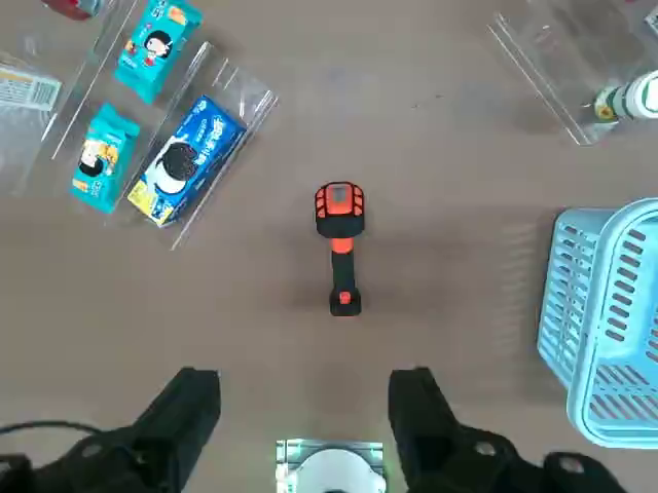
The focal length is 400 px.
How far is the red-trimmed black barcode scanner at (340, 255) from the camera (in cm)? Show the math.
Actual size ≈ 19.8 cm
Edges: (340, 182), (340, 315)
Size in pixels = 315 − 182 = 133 px
Depth = focal length × actual size ÷ size in pixels = 400 × 19.8 ÷ 133 = 59.5 cm
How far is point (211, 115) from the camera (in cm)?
51.4
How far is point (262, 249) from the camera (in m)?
0.65
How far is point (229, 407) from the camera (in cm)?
72.0
